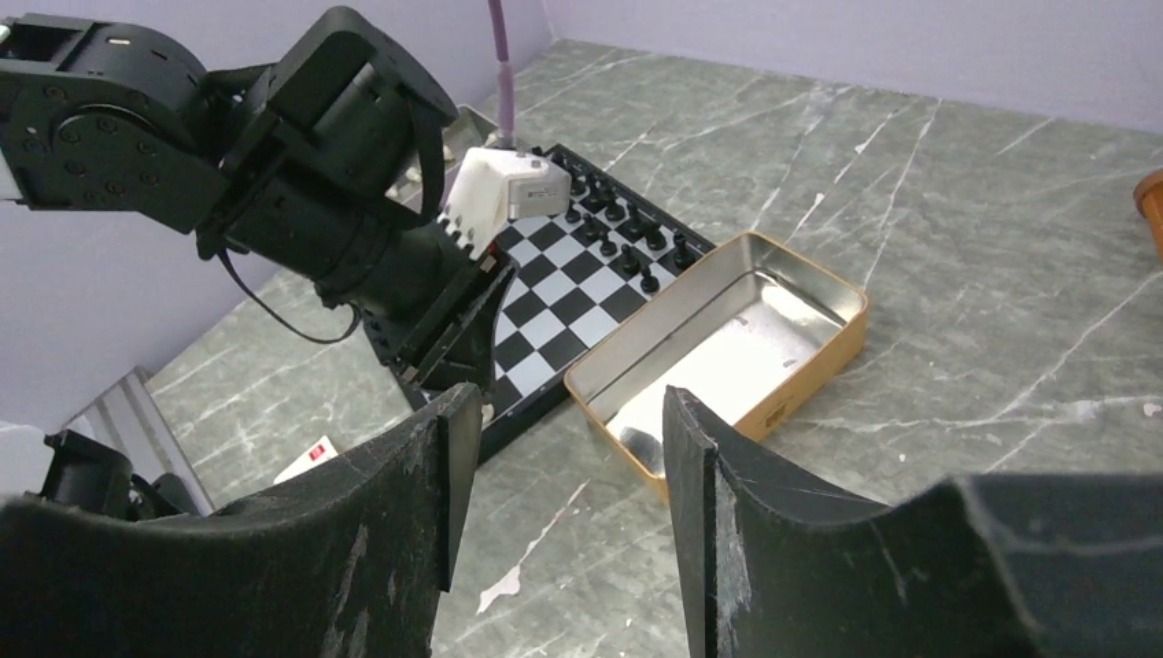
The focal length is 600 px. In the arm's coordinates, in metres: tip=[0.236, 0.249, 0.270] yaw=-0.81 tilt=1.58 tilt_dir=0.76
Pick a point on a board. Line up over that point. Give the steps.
Board: pixel (571, 298)
Going straight down, the gripper lands at: (708, 642)
Offset right in the image ≈ -0.084 m
Offset up in the image ≈ 0.271 m
Image right, in the arm's axes = (cos(yaw), sin(yaw)) = (cos(-0.81), sin(-0.81)) = (0.689, -0.724)
Image up, in the arm's axes = (-sin(yaw), cos(yaw)) = (0.724, 0.689)
Move = offset right × image right + offset up × image up = -0.084 × (0.689, -0.724) + 0.271 × (0.724, 0.689) = (0.138, 0.248) m
Goal = tip + move = (0.236, 0.249) + (0.138, 0.248) = (0.374, 0.497) m
Distance to move = √(0.138² + 0.248²) = 0.284 m
Lined up to begin with (within 0.02 m)? 0.284 ≥ 0.02, so no
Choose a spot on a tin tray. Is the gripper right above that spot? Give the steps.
Tin tray: pixel (749, 332)
Going straight down, the gripper lands at: (708, 642)
Offset right in the image ≈ 0.057 m
Offset up in the image ≈ 0.212 m
Image right, in the arm's axes = (cos(yaw), sin(yaw)) = (cos(-0.81), sin(-0.81)) = (0.689, -0.724)
Image up, in the arm's axes = (-sin(yaw), cos(yaw)) = (0.724, 0.689)
Move = offset right × image right + offset up × image up = 0.057 × (0.689, -0.724) + 0.212 × (0.724, 0.689) = (0.193, 0.105) m
Goal = tip + move = (0.236, 0.249) + (0.193, 0.105) = (0.429, 0.354) m
Distance to move = √(0.193² + 0.105²) = 0.220 m
Lined up (within 0.02 m)? 0.220 ≥ 0.02, so no
